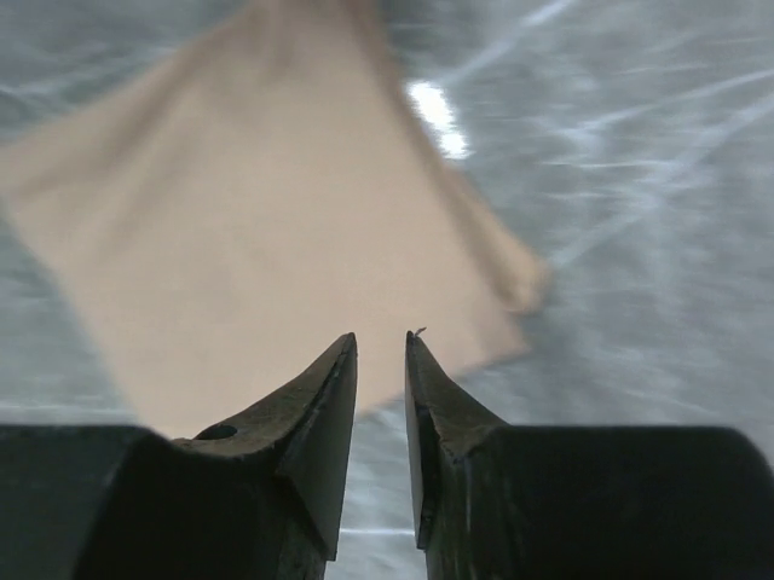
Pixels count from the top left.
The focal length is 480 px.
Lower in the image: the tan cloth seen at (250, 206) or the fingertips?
the fingertips
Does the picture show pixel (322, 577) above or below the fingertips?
below
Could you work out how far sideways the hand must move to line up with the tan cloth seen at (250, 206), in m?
left 0.078 metres
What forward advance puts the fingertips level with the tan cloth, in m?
approximately 0.126 metres
